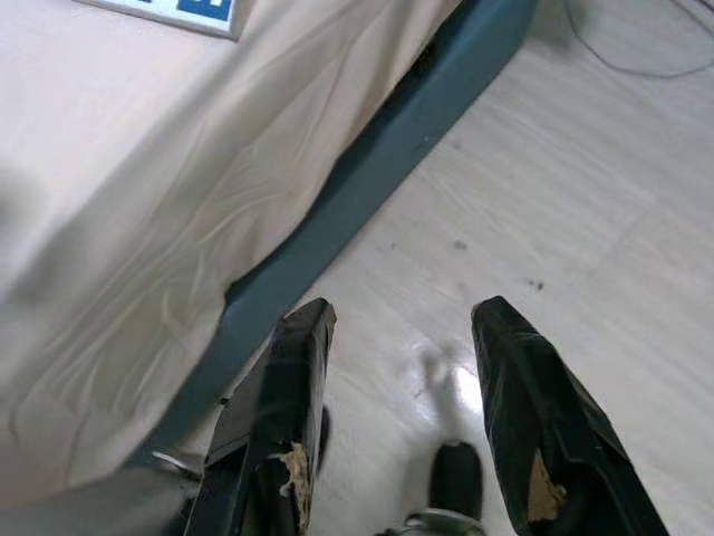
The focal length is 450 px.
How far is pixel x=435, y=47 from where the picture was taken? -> 52.6 cm
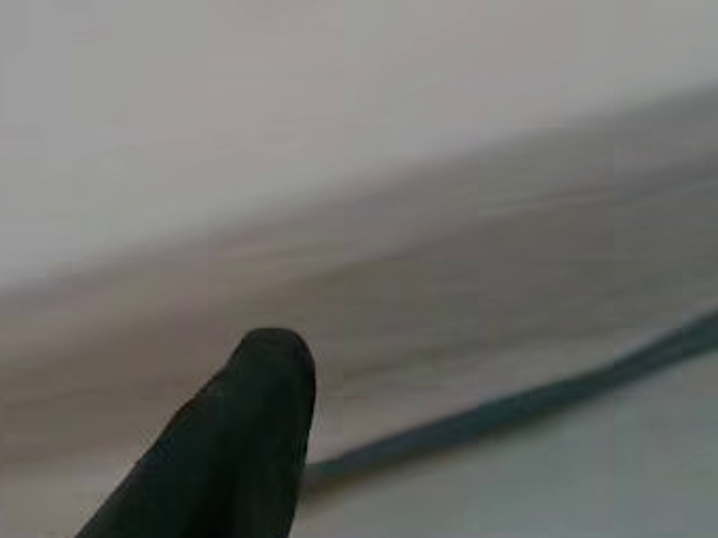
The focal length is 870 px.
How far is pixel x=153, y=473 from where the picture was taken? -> 8.0 cm
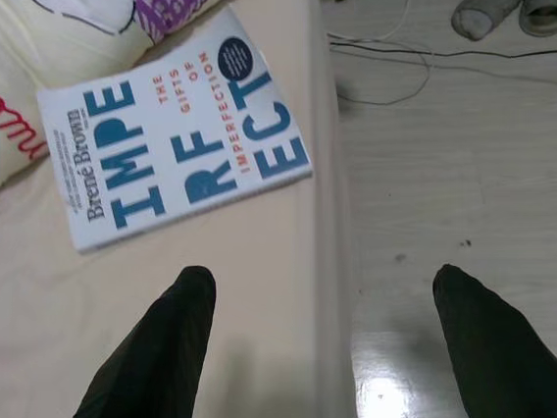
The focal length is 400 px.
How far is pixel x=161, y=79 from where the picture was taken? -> 36.6 cm
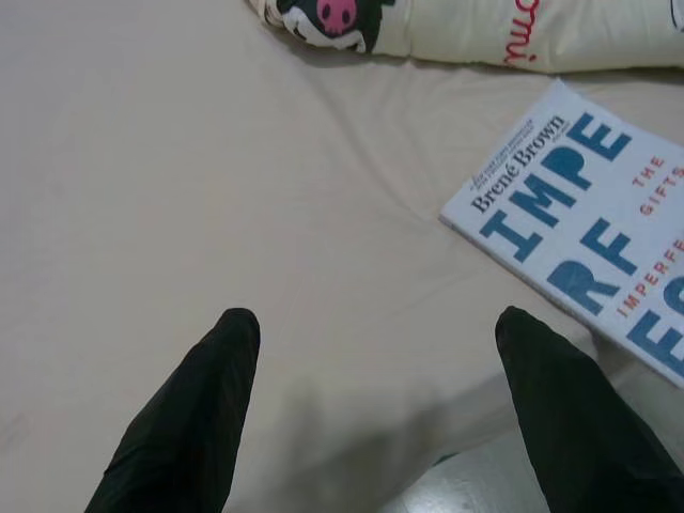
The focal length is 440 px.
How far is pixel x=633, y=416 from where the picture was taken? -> 6.8 cm
